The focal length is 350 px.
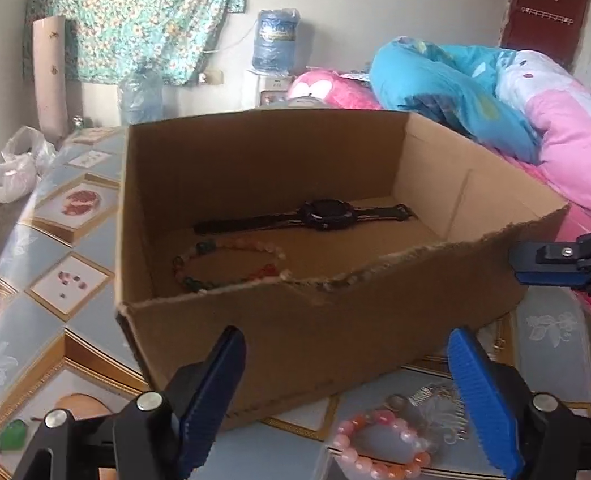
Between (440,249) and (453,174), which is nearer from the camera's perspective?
(440,249)

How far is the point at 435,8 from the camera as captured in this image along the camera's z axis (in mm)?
2047

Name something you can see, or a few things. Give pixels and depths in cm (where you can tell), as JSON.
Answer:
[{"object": "pink bead bracelet", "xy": [382, 443]}, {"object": "black wristwatch", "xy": [323, 214], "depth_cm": 34.2}, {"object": "open cardboard box", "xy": [264, 160], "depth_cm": 32.3}, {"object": "multicoloured bead bracelet", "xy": [230, 265]}, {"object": "silver chain", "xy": [433, 403]}, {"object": "fruit-patterned tablecloth", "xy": [252, 477], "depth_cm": 15.8}]

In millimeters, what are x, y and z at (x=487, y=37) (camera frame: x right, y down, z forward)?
(1589, -1783, 2302)

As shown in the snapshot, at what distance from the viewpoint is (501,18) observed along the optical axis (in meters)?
2.222

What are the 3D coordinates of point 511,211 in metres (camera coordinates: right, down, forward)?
(0.183, -0.026, 0.255)

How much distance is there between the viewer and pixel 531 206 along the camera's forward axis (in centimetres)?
23.5

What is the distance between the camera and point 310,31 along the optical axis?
1.962 m

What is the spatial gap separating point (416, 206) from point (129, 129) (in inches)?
11.95

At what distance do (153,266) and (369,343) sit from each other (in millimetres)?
194

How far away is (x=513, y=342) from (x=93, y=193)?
485 mm

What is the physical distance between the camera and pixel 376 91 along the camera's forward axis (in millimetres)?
635

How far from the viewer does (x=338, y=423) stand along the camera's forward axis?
0.189m

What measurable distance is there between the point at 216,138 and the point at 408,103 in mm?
389

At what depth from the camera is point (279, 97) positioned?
196.5 centimetres

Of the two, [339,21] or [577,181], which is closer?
[577,181]

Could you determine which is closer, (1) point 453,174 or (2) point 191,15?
(1) point 453,174

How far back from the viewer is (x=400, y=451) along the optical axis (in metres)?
0.172
